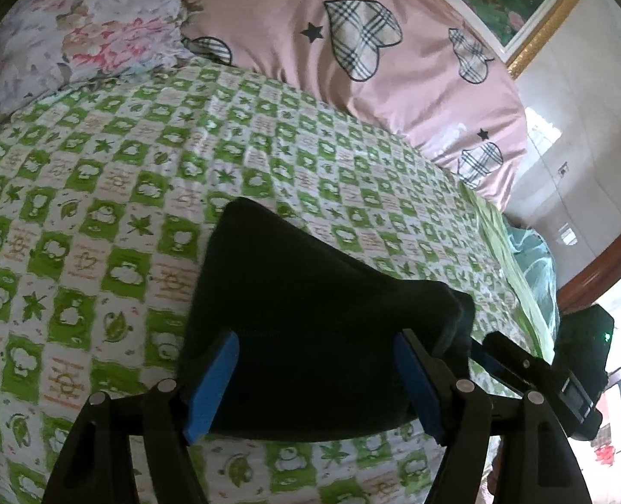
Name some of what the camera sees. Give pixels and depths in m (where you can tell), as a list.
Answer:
- black pants [304, 318]
- green-checked bedsheet [106, 214]: 0.191 m

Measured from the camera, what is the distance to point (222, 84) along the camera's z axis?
38.2 cm

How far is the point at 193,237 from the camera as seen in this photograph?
231 mm

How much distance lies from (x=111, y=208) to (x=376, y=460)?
13.30 inches

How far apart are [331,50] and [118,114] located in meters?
0.410

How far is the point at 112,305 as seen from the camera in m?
0.156

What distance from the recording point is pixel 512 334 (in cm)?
40.4

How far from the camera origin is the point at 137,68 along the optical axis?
0.962 ft

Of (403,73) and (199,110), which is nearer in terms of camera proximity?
(199,110)

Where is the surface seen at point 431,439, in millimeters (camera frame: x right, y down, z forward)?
(126, 194, 203)

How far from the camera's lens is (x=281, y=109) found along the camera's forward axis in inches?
16.91

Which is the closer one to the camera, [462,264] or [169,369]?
[169,369]

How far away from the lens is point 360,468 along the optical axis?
0.169 m

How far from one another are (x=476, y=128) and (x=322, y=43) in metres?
0.534

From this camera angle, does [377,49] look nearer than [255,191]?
No

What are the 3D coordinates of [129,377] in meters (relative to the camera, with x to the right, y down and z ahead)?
(-0.124, 0.084, 0.134)

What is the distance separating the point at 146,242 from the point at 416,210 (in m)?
0.451

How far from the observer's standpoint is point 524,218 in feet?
4.079
